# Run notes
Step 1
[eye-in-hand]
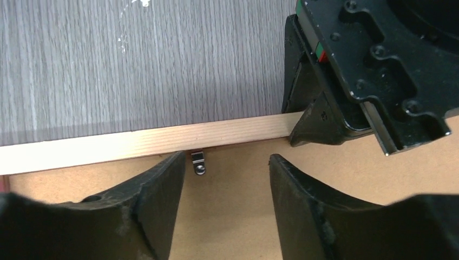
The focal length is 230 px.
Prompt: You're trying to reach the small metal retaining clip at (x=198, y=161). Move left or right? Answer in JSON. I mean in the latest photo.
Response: {"value": "left"}

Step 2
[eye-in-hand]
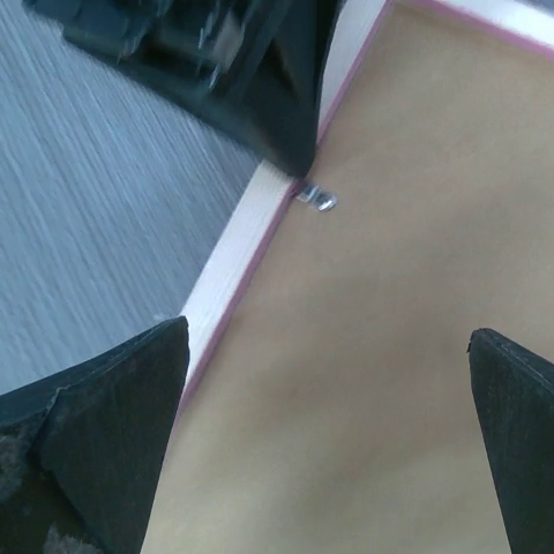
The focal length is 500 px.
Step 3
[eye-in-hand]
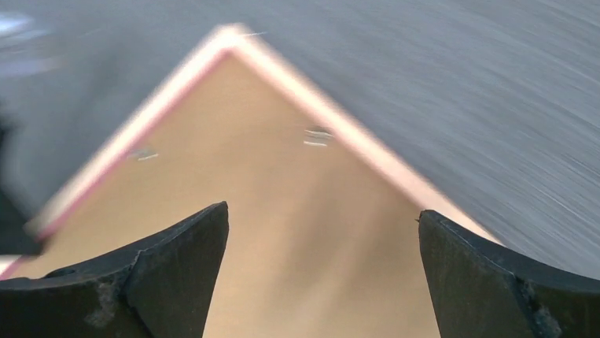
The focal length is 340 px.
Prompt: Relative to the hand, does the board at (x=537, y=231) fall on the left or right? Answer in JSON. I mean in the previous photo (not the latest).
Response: {"value": "right"}

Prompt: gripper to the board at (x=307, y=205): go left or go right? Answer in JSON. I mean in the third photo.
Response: {"value": "left"}

